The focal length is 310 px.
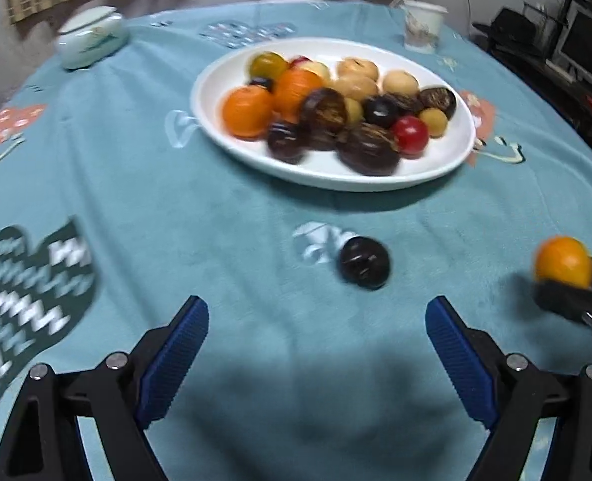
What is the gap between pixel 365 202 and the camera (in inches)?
8.23

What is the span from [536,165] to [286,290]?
0.278 meters

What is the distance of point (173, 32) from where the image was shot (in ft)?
1.303

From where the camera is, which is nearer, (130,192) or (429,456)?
(429,456)

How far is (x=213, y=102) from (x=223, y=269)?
15.3 cm

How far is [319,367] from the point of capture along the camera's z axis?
0.478ft

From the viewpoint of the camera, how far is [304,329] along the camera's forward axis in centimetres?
15.9

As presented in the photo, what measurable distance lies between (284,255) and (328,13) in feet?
1.751

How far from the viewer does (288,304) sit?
0.546ft

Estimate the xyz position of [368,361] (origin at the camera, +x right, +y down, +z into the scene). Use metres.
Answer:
(0.037, 0.063, 0.148)

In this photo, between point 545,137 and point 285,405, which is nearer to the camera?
point 285,405

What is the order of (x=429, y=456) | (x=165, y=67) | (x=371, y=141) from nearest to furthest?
(x=429, y=456) < (x=371, y=141) < (x=165, y=67)

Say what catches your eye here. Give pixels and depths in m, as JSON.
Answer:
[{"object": "dark round fruit", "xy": [364, 263], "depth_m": 0.162}, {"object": "white plate", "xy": [331, 178], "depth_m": 0.174}, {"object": "lidded ceramic jar", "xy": [91, 38], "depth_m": 0.327}, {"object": "paper cup", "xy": [424, 25], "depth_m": 0.349}]

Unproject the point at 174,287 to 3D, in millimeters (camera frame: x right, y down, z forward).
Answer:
(-71, 28, 169)

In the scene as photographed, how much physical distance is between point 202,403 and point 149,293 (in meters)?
0.071

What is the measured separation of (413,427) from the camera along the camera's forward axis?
0.125m

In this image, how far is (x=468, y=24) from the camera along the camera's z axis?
93.8 centimetres

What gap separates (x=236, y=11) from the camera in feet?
1.506
